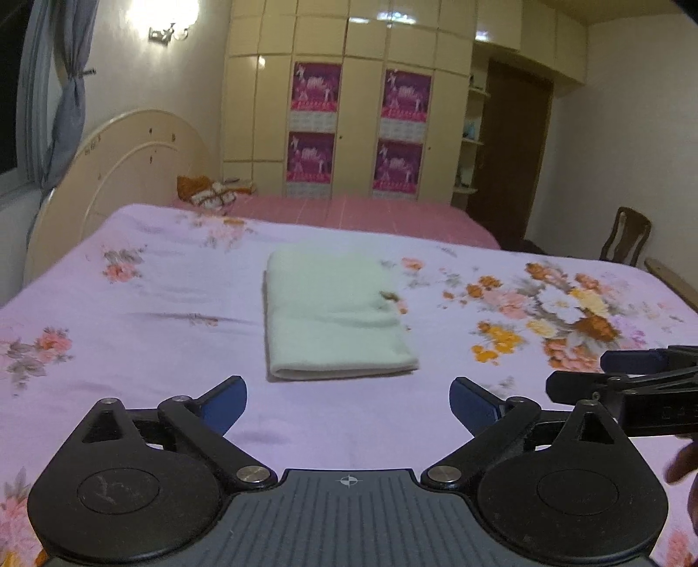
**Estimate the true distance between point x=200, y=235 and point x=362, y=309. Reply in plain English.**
Point x=200, y=235 and point x=362, y=309 sit about 0.43 m from each other.

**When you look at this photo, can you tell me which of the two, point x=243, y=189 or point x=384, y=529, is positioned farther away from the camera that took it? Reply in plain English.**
When point x=243, y=189 and point x=384, y=529 are compared by camera distance, the farther is point x=243, y=189.

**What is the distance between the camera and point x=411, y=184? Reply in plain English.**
From the lens, point x=411, y=184 is about 2.70 m away.

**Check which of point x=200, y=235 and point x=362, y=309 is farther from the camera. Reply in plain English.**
Of the pair point x=200, y=235 and point x=362, y=309, the one farther out is point x=200, y=235.

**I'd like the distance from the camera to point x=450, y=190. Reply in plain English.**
The distance between the lens and point x=450, y=190 is 2.74 m.

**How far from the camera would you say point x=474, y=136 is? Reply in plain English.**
The camera is separated from point x=474, y=136 by 2.81 m.

